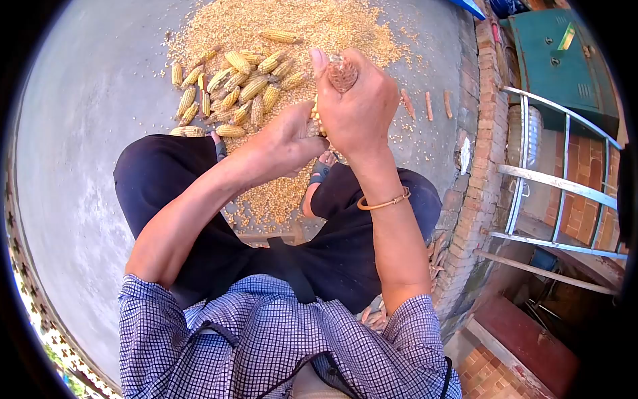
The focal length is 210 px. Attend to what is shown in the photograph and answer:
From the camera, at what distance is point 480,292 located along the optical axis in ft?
3.77

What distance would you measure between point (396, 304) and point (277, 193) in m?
0.55

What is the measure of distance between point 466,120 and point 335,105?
1.06 m

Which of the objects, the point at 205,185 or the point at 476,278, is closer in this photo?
the point at 205,185

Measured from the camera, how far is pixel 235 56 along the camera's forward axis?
473mm

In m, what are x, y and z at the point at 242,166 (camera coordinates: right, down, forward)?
(-0.071, -0.031, 0.183)

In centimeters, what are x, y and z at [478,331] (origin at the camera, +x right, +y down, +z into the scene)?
(137.2, 115.2, 109.4)

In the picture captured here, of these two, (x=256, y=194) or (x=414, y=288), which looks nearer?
(x=414, y=288)

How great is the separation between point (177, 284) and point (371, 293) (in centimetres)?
37.0

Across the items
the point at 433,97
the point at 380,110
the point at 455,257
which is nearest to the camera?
the point at 380,110

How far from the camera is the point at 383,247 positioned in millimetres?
275

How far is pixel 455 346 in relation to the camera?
1131 millimetres

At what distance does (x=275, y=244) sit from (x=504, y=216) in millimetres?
1451

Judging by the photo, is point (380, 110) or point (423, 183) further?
point (423, 183)

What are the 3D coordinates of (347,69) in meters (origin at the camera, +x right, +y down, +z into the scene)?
(0.024, -0.108, 0.147)

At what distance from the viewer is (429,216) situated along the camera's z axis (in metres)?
0.30

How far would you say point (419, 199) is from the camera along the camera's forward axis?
29.7cm

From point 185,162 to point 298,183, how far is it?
49.0cm

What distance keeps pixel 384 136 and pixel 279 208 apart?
0.59 metres

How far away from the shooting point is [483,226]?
89.5cm

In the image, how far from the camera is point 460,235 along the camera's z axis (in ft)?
3.16

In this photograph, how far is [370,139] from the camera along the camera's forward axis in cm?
19.3

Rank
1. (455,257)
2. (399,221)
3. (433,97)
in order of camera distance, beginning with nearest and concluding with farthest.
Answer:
1. (399,221)
2. (433,97)
3. (455,257)
